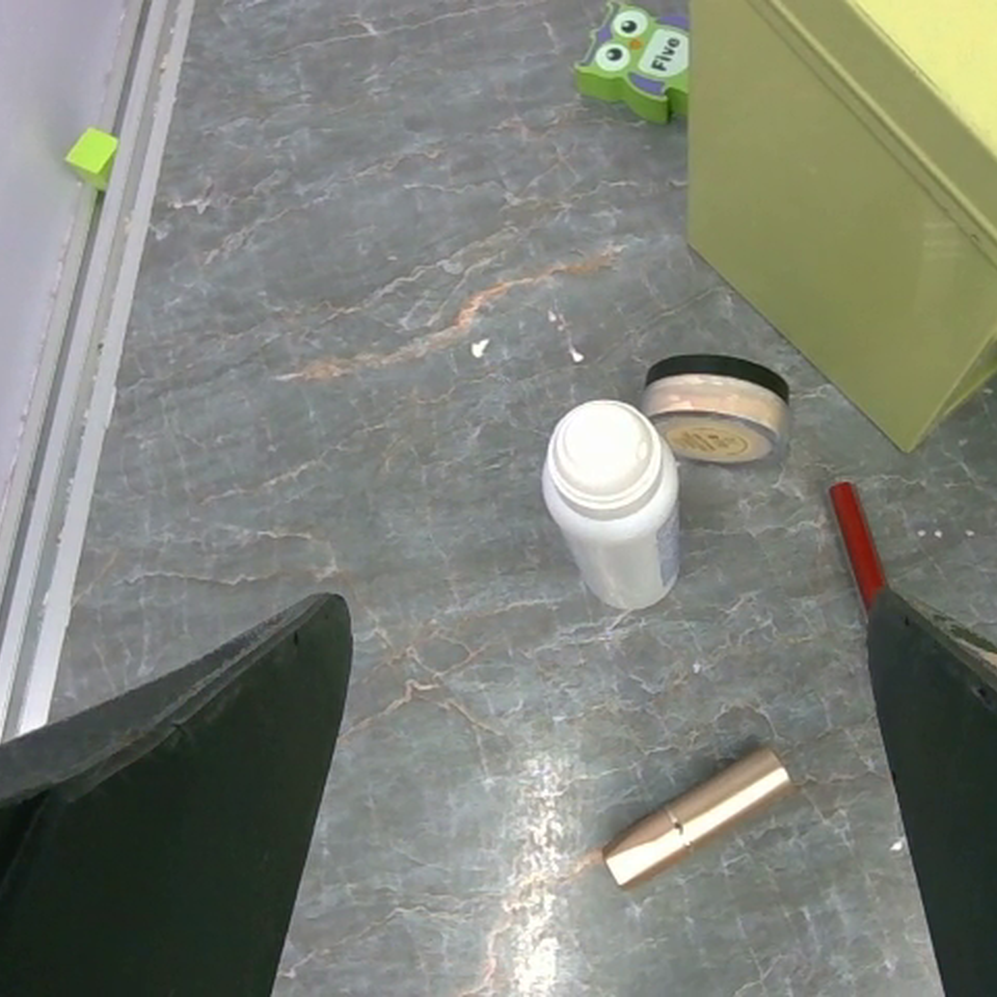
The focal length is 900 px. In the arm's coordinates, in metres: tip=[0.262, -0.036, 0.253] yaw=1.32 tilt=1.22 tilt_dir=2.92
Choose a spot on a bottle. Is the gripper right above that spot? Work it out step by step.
Bottle: at (611, 499)
Spot straight below the gripper: (651, 732)
Error right in the image ~ -0.006 m
Error up in the image ~ 0.054 m
Image right, in the arm's axes = (cos(yaw), sin(yaw)) = (cos(1.32), sin(1.32)) = (0.248, 0.969)
Image up, in the arm's axes = (-sin(yaw), cos(yaw)) = (-0.969, 0.248)
Move = error right * image right + error up * image up = -0.006 * (0.248, 0.969) + 0.054 * (-0.969, 0.248) = (-0.054, 0.008) m
Target = tip + move = (0.262, -0.036) + (-0.054, 0.008) = (0.208, -0.028) m
Length of the move = sqrt((-0.054)**2 + 0.008**2) = 0.055 m
Lined up (within 0.02 m)? 0.055 >= 0.02, so no
